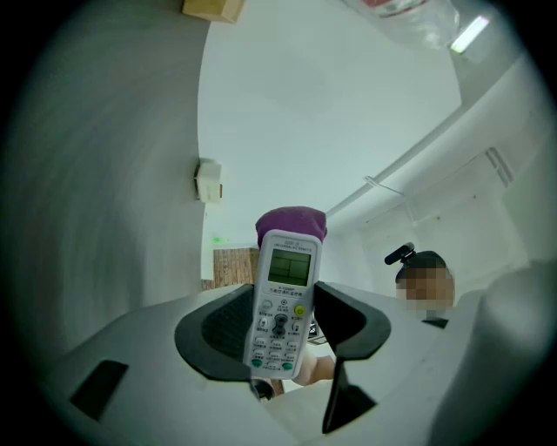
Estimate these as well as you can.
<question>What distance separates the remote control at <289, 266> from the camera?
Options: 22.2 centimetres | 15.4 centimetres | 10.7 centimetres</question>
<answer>10.7 centimetres</answer>
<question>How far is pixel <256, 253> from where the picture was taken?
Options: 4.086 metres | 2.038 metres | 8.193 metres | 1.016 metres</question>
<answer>2.038 metres</answer>
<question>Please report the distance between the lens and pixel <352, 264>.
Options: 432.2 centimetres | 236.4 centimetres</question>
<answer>236.4 centimetres</answer>
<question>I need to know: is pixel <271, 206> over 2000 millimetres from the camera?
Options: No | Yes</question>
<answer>No</answer>
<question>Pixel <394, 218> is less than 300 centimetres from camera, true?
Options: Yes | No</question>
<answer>Yes</answer>
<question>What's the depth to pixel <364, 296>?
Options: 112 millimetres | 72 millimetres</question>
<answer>72 millimetres</answer>
